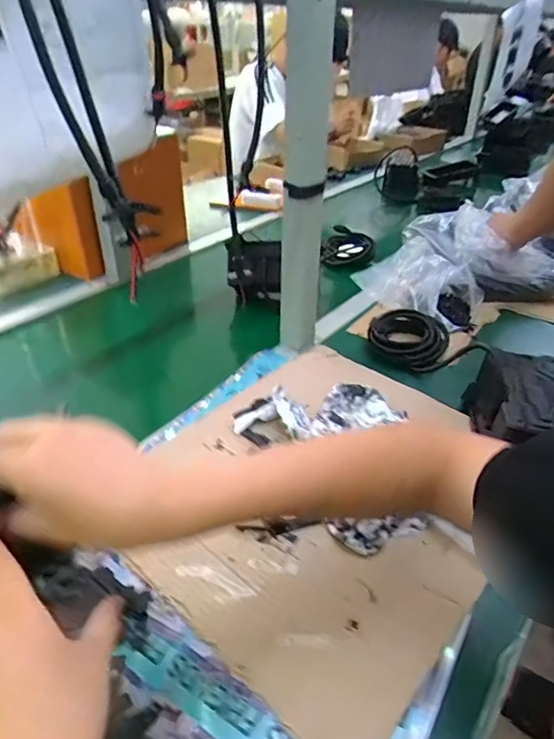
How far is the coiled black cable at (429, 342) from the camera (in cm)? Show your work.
Edges: (396, 309), (491, 353)
Actual span ~ 16.3 cm
Apparent span = sqrt((491 - 396)**2 + (353 - 309)**2) = 105 px
Focal length ~ 510 px
Depth = focal length * actual span / apparent span = 510 * 16.3 / 105 = 79.2 cm
